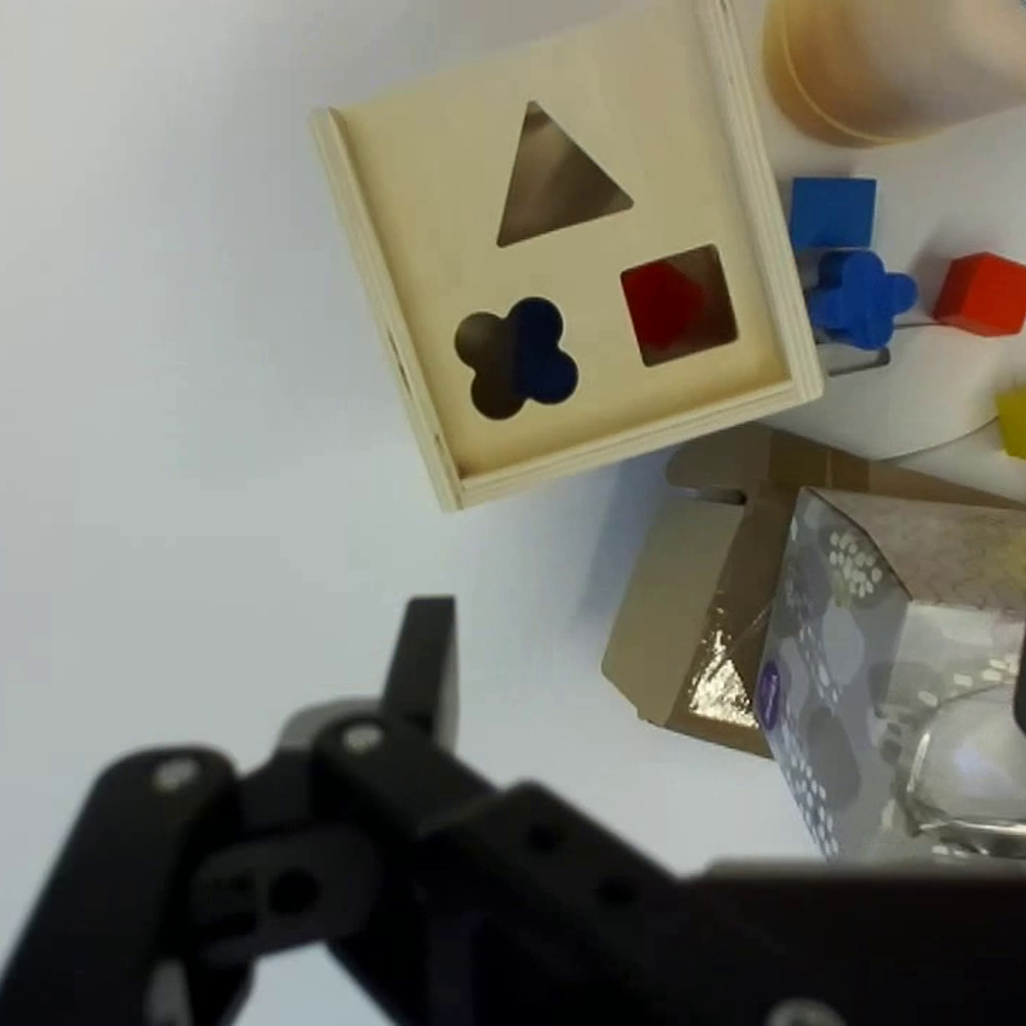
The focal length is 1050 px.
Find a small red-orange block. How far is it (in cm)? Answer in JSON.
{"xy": [991, 294], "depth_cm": 45.9}
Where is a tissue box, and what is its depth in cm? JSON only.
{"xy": [901, 684], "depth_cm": 32.3}
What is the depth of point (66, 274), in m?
0.482
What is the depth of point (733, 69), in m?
0.334
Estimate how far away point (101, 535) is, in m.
0.514
